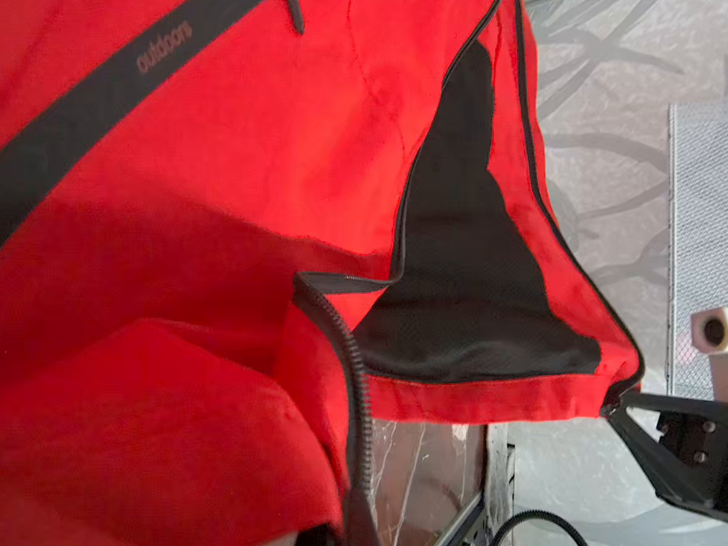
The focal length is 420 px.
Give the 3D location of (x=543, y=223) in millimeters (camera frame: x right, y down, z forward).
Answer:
(148, -38, 358)

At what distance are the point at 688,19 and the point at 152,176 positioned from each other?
2.691 feet

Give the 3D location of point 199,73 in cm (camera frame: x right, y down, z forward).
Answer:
(-5.5, -6.2, 13.7)

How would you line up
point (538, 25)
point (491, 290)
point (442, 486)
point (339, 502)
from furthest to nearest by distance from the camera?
1. point (538, 25)
2. point (442, 486)
3. point (491, 290)
4. point (339, 502)

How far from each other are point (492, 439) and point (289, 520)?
55.5 cm

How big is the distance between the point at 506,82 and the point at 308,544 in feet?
1.314

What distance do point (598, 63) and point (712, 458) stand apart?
24.36 inches

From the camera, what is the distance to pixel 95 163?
112 millimetres

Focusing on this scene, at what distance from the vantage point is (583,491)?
2.196 ft

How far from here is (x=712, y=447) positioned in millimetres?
288

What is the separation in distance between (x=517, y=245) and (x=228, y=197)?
24.9 cm

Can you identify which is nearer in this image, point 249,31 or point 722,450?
point 249,31

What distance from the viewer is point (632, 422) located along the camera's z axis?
302mm

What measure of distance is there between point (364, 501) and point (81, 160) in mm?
108

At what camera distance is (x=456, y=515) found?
18.10 inches

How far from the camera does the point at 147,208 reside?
12.4 cm

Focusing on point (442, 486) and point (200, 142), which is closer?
point (200, 142)

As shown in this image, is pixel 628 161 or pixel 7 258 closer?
pixel 7 258

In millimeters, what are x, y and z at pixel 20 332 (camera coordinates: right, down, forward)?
(-86, 14, 99)

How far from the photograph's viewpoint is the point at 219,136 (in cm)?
14.4

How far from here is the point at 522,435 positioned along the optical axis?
0.718m

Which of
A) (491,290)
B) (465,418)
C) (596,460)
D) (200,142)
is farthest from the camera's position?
(596,460)

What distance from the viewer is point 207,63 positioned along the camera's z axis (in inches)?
5.47
